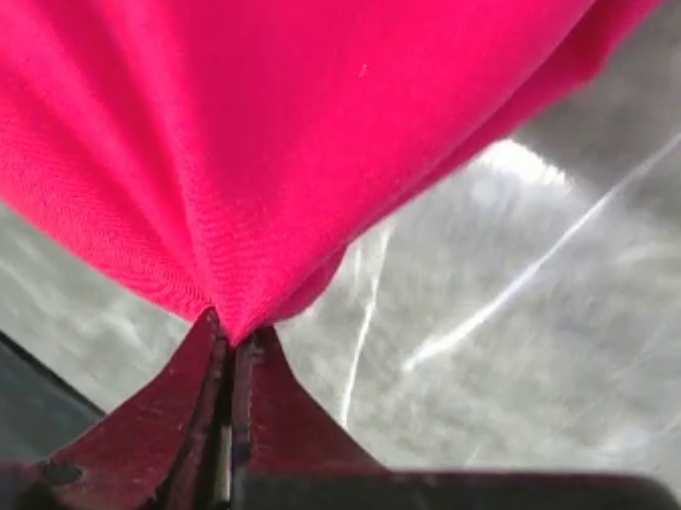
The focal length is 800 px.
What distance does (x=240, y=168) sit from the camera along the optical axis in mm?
150

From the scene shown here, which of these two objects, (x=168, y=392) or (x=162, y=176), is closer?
(x=168, y=392)

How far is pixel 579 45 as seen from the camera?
0.625 ft

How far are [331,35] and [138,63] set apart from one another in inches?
1.69

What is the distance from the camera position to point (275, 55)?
0.171m

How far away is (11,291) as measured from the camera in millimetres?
358

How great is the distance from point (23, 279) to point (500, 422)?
0.222 m

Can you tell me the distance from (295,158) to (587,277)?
0.102 meters

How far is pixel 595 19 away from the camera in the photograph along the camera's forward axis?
187mm

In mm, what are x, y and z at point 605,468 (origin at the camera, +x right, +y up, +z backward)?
(75, -60, -234)

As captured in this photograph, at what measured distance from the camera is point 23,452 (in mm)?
387

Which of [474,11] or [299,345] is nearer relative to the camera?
[474,11]

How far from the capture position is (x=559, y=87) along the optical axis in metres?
0.196

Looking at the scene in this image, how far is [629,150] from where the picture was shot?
205mm

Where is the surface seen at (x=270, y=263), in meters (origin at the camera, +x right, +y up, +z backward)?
(-0.012, -0.001, -0.138)

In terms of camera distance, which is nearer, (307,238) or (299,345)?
(307,238)

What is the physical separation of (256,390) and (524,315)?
5.76 inches
